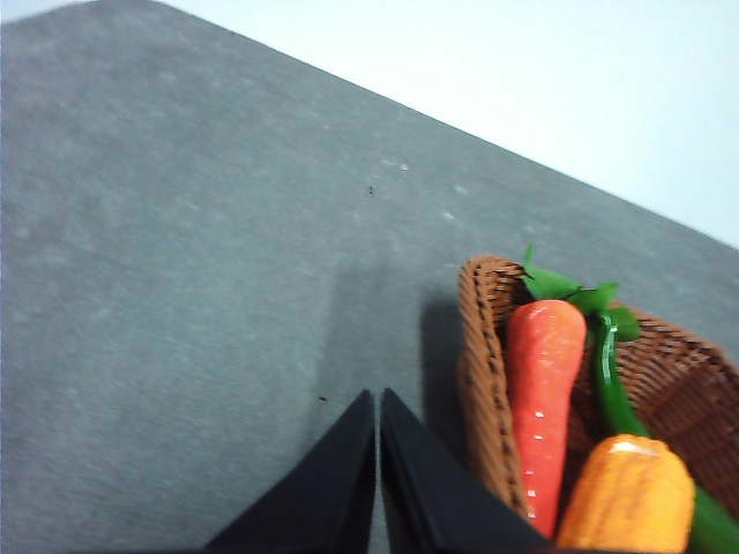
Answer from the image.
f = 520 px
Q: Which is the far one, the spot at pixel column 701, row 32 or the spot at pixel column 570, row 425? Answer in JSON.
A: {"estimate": "spot at pixel column 701, row 32"}
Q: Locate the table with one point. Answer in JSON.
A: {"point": [174, 255]}
